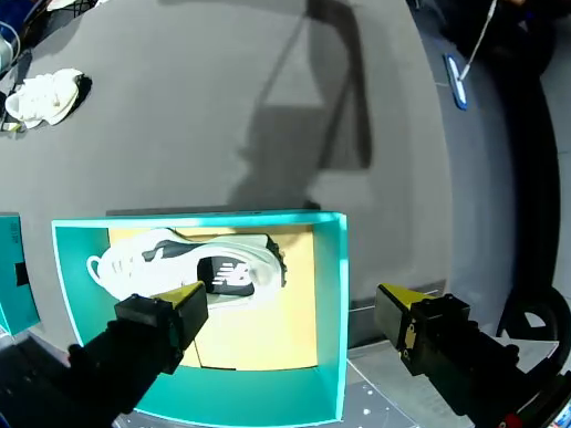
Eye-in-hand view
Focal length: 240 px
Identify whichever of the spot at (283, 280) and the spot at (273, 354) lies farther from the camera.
The spot at (273, 354)

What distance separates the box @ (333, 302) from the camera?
9.9in

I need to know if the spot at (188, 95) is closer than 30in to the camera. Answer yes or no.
Yes

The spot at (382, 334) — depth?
14.7in

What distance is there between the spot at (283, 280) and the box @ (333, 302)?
2.7in

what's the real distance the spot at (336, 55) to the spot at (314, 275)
15.2in

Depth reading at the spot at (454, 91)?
46.5in

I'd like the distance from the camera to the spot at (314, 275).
14.0in

